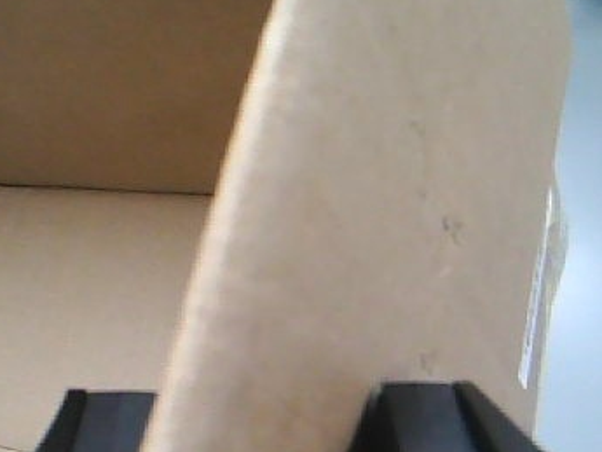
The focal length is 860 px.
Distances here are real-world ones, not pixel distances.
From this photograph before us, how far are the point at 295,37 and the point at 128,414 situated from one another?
0.154 feet

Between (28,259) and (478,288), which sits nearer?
(478,288)

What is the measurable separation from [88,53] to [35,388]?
164 millimetres

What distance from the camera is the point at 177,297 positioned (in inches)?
14.05

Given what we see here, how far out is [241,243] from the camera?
8.8cm

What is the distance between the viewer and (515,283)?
20.9cm

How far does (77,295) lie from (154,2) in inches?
6.95

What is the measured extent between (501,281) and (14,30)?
0.159 metres

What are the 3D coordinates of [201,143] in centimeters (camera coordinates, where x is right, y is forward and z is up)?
(-3.7, 31.1, 3.0)

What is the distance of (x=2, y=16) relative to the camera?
0.247 m

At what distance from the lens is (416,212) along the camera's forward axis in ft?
0.427

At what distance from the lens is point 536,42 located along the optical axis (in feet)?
0.662

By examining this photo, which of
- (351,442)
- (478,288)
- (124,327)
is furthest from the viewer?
(124,327)

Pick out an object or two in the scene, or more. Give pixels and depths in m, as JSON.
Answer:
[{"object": "white label", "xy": [538, 288], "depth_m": 0.245}]

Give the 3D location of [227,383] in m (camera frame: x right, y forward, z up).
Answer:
(-0.007, 0.083, -0.015)

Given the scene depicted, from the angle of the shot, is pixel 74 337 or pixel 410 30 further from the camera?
pixel 74 337

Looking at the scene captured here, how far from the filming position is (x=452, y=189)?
0.147 metres

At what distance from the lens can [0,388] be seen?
350 mm
